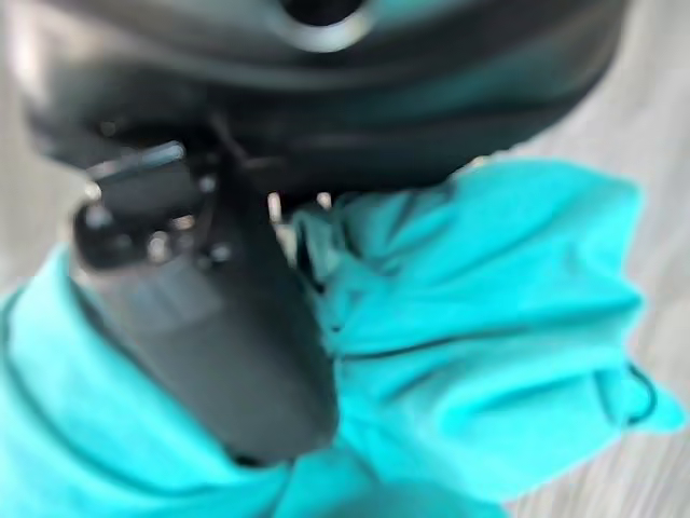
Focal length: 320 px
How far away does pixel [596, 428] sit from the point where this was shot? ~10.1 cm.
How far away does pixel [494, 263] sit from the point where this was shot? ~9.7 cm.
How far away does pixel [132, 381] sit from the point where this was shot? ~7.5 cm.
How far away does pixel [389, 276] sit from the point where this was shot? ~9.3 cm.
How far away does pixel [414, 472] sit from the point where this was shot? ~10.7 cm.
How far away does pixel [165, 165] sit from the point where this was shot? ~5.5 cm.
